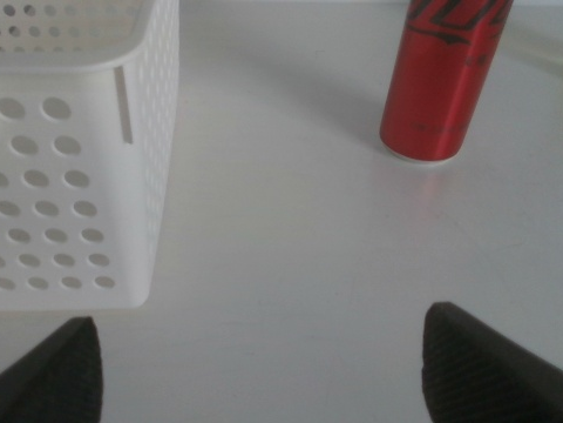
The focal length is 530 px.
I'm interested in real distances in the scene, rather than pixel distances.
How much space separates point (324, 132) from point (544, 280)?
0.182 m

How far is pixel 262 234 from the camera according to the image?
12.50 inches

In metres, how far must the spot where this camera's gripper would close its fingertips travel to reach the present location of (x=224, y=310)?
0.157

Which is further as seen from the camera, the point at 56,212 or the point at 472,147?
the point at 472,147

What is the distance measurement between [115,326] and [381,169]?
0.208 meters

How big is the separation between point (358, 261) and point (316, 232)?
0.032 metres

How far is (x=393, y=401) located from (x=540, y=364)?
161mm

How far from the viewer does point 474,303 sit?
0.286 m

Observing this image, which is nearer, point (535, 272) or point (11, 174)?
point (11, 174)

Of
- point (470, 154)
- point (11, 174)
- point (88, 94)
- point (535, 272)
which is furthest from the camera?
point (470, 154)

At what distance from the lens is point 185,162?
1.211ft

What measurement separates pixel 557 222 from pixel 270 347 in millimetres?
201

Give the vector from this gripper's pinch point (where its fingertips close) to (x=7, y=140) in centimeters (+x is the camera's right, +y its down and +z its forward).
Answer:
(-9.5, -5.7, 6.7)

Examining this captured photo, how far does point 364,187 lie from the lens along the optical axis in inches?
14.07

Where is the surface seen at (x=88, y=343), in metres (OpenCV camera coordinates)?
(-0.039, 0.027, 0.107)

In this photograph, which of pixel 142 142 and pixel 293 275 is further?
pixel 293 275

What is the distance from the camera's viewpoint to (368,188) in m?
0.358

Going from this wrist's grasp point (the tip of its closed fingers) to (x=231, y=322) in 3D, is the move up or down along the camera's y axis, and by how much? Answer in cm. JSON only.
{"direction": "down", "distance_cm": 2.5}

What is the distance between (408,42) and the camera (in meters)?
0.317

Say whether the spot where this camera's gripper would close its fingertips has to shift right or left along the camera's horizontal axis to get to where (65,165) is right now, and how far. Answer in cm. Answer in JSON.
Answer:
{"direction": "left", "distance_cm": 8.0}

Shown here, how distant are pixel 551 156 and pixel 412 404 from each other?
24.0cm

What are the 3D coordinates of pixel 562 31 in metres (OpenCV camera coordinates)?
(0.293, -0.189, 0.576)

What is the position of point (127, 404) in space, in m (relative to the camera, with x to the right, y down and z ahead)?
(-0.068, 0.086, 0.233)

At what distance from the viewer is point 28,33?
40.7 centimetres

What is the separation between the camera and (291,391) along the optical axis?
241mm

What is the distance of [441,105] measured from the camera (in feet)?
1.086

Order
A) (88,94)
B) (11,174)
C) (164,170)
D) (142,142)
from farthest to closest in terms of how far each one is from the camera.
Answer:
1. (164,170)
2. (142,142)
3. (11,174)
4. (88,94)
